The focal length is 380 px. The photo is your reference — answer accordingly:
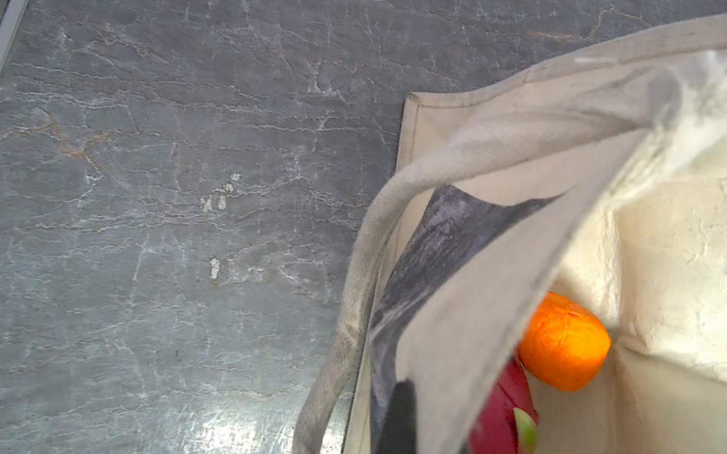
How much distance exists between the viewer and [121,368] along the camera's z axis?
0.994 feet

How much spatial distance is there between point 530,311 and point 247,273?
0.900 feet

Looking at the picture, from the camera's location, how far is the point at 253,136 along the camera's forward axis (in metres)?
0.319

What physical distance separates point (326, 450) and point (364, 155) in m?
0.225

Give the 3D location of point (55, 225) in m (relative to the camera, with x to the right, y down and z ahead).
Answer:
(-0.215, -0.003, 0.299)

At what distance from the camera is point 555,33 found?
0.369 metres

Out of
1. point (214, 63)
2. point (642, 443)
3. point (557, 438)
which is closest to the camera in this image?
point (642, 443)

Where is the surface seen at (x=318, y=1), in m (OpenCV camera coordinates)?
(-0.039, -0.190, 0.331)

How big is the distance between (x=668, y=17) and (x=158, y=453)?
65.1 centimetres

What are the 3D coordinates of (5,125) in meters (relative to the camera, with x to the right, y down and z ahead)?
(-0.249, -0.069, 0.297)

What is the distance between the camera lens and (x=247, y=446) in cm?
31.3

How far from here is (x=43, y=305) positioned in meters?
0.297

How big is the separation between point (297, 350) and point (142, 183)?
0.168 metres

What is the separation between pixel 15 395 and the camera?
0.965ft

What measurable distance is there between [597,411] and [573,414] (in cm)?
1.8

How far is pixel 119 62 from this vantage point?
1.008ft

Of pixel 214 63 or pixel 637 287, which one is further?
pixel 214 63

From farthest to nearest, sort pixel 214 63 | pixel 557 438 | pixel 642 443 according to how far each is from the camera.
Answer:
pixel 214 63 → pixel 557 438 → pixel 642 443

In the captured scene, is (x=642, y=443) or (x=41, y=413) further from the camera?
(x=41, y=413)

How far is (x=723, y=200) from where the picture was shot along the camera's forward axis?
20.2 cm

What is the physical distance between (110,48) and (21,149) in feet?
0.296

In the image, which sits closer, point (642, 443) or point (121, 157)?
point (642, 443)

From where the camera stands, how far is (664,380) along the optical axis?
25.6 cm
